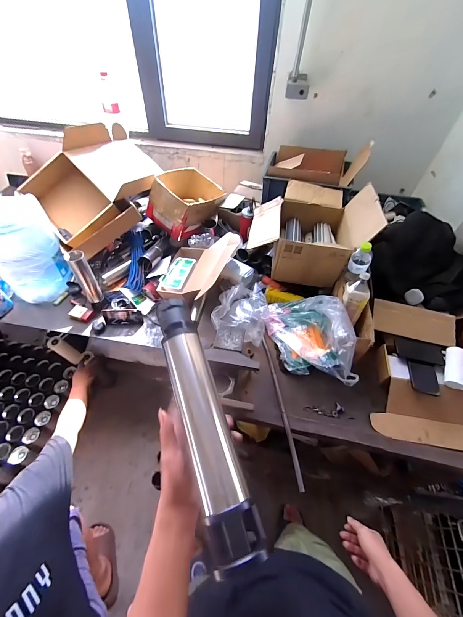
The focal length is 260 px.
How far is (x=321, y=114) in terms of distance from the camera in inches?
51.39

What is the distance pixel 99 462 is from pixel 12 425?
1.465ft

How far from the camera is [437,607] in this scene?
0.86 m

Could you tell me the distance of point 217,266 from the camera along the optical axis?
1056mm

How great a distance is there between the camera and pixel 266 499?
52.86 inches

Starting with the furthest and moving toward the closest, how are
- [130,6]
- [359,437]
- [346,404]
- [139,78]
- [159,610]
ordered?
[139,78]
[130,6]
[346,404]
[359,437]
[159,610]

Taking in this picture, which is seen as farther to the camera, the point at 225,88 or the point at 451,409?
the point at 225,88

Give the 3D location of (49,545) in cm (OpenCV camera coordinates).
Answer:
(-50.9, 66.3, 74.2)

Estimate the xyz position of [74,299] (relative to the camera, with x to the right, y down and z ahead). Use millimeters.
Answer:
(-740, -42, 1247)

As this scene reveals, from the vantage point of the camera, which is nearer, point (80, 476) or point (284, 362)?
point (284, 362)

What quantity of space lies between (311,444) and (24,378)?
1488 mm

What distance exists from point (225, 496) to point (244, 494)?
2.4 centimetres

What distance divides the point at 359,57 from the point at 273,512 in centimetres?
212.8

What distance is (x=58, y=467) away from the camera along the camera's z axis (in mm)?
873

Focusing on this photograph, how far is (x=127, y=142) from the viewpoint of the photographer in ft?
4.69

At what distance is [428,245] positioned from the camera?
1022 millimetres

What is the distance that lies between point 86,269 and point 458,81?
181.5cm

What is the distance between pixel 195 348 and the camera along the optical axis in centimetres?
42.5

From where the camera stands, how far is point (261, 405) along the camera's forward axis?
84.6 centimetres

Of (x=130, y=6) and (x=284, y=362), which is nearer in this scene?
(x=284, y=362)

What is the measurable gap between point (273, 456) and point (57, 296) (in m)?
1.33

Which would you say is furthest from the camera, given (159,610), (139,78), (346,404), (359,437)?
(139,78)

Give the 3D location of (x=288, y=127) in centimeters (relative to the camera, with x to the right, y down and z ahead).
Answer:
(30.0, -95.6, 140.2)
